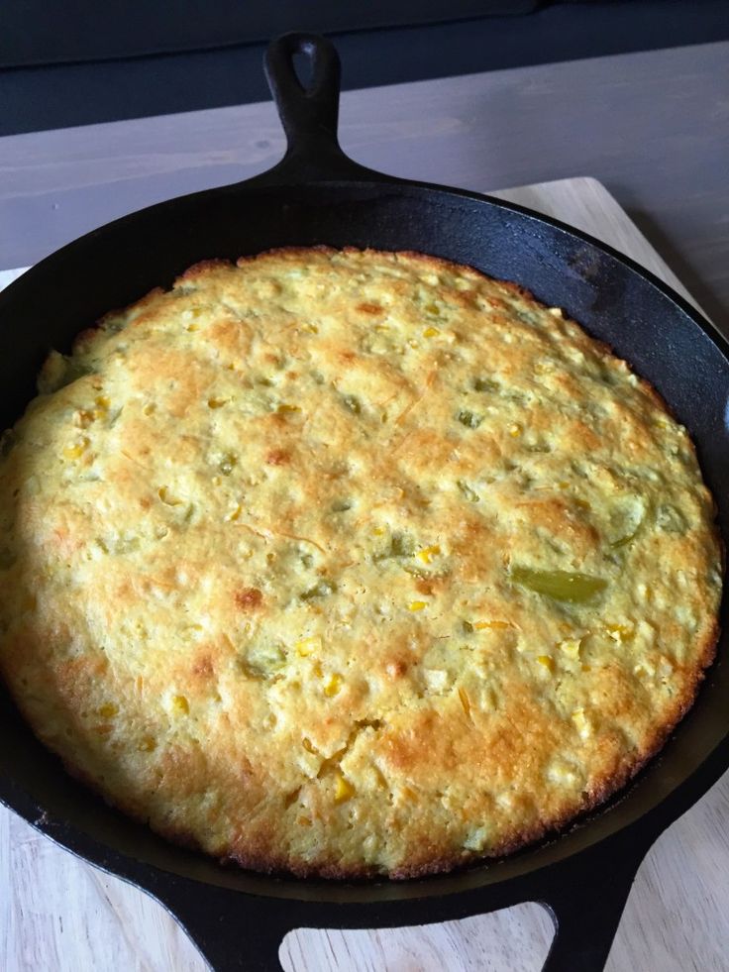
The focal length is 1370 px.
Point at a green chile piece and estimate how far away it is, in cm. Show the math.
Location: (560, 584)
Opposite edges: (510, 576), (602, 591)
Apparent size = √((602 − 510)² + (591 − 576)²) = 93 px
Real size ≈ 3.6 cm
Depth = focal length × real size ÷ apparent size = 1370 × 3.6 ÷ 93 = 53.0 cm
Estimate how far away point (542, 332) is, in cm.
62.0
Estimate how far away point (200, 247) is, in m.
0.642
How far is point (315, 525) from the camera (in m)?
0.529
